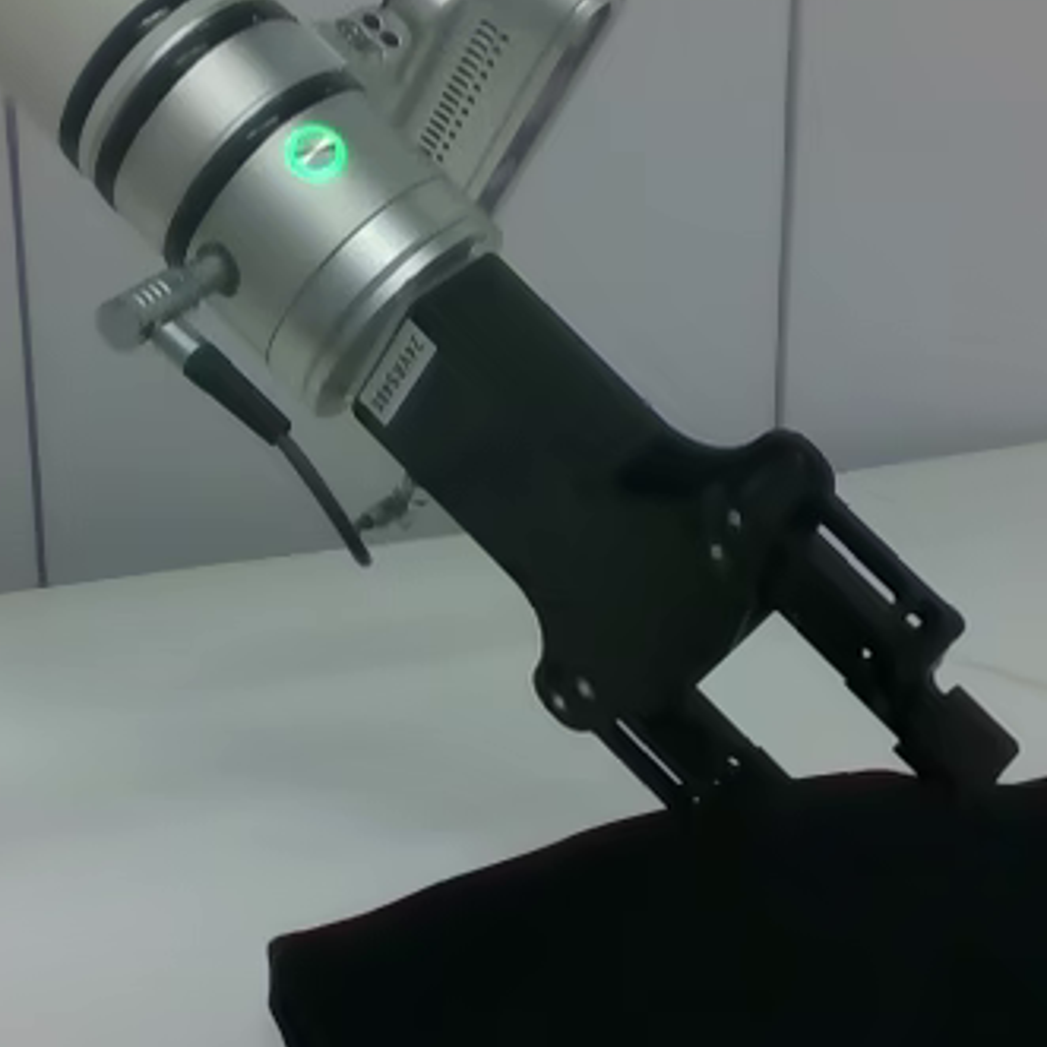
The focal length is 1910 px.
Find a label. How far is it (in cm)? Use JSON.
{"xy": [409, 359], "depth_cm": 40.4}
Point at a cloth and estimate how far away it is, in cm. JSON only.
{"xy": [880, 1045], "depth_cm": 38.7}
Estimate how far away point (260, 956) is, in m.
0.448
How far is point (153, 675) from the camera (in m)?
0.676
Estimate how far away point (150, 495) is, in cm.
92.0
